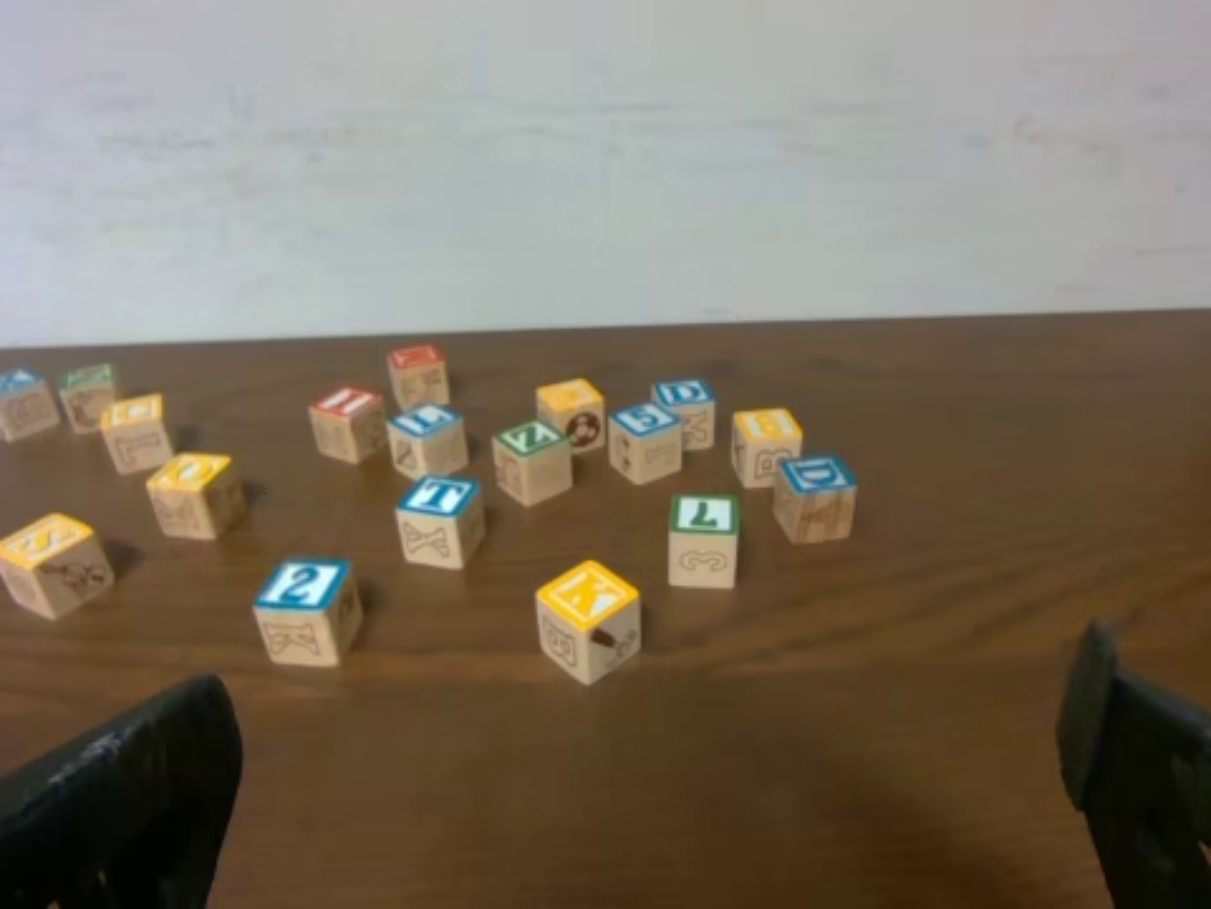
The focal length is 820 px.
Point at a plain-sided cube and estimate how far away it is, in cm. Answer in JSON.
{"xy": [586, 602], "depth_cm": 31.4}
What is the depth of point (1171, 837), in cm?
8.2
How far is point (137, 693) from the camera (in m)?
0.32
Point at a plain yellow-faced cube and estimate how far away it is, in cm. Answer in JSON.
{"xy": [54, 566], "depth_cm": 34.2}
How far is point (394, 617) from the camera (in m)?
0.35
